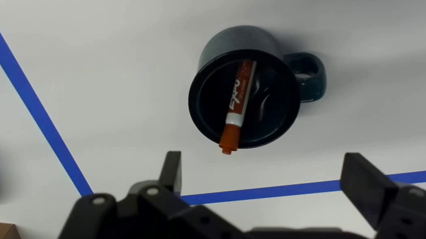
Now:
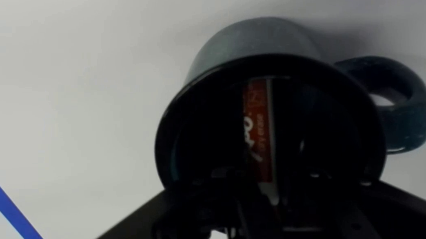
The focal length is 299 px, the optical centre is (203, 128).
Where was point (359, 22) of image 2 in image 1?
[300, 31]
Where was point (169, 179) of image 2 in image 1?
[193, 110]
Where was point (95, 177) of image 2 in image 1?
[128, 123]
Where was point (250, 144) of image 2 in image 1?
[235, 93]
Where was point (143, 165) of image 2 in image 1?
[162, 115]
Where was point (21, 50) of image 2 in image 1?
[92, 34]
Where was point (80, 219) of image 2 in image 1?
[111, 154]
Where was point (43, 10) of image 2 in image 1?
[112, 10]
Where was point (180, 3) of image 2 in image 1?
[198, 12]
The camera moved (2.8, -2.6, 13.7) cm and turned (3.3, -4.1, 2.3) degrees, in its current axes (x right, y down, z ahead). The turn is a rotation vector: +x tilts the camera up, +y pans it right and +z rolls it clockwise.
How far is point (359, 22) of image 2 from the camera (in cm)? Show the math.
Same point in image 1: (300, 31)
Lens distortion: small
With the camera's turn undone = (300, 31) rotated by (-3.3, 4.1, -2.3) degrees = (319, 43)
Disparity in x = 319 - 359 = -40 px
Pixels from centre = 319 - 203 = 116 px
Depth = (focal length * move right - pixels from centre * move ahead) / disparity = (299 * 2.8 - 116 * 13.7) / (-40) = (837.2 - 1589.2) / (-40) = -752 / (-40) = 18.8 cm
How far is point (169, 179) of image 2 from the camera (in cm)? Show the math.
Same point in image 1: (193, 110)
Lens distortion: small
With the camera's turn undone = (193, 110) rotated by (-3.3, 4.1, -2.3) degrees = (214, 127)
Disparity in y = 127 - 179 = -52 px
Pixels from centre = 127 - 128 = -1 px
Depth = (focal length * move down - pixels from centre * move ahead) / disparity = (299 * (-2.6) - (-1) * 13.7) / (-52) = (-777.4 - (-13.7)) / (-52) = -763.7 / (-52) = 14.7 cm
